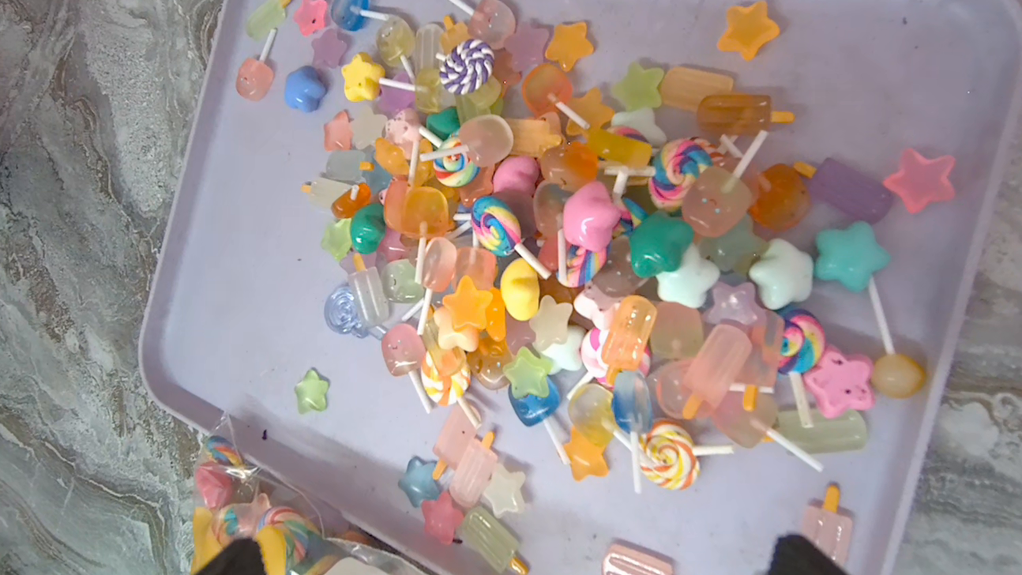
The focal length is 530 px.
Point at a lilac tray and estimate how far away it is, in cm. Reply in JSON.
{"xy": [896, 65], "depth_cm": 19.7}
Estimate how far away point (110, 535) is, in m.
0.339
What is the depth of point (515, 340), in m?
0.230
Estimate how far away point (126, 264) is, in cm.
35.3
